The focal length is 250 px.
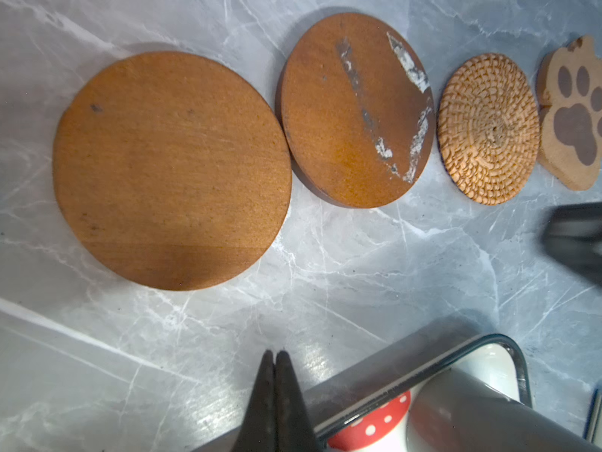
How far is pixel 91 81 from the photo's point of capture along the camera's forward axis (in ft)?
0.334

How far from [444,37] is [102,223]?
25.0cm

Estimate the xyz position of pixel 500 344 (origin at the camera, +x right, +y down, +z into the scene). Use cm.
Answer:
(14.8, 8.3, 20.7)

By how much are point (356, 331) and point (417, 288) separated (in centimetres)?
5.6

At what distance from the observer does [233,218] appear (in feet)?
0.423

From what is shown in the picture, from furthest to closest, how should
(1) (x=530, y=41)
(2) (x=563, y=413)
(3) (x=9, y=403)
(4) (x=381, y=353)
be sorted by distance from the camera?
(2) (x=563, y=413) → (1) (x=530, y=41) → (4) (x=381, y=353) → (3) (x=9, y=403)

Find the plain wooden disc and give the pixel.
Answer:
(172,170)

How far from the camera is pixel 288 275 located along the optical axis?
0.508ft

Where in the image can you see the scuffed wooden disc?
(356, 109)

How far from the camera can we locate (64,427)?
0.369 ft

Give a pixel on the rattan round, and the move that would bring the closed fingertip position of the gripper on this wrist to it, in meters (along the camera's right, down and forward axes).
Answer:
(488, 129), offset (0.154, -0.119, 0.115)

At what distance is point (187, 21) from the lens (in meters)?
0.126

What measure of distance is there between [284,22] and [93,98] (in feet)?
0.362

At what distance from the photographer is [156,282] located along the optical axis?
0.381 feet

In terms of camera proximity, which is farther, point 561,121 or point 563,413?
point 563,413

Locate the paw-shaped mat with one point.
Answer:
[578, 113]

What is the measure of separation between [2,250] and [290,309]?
14.4 centimetres

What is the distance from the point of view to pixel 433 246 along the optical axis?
0.200 metres

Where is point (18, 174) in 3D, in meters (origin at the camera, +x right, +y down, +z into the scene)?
(-0.128, -0.022, 0.101)

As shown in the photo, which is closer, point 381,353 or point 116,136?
point 116,136

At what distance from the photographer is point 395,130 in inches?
6.57
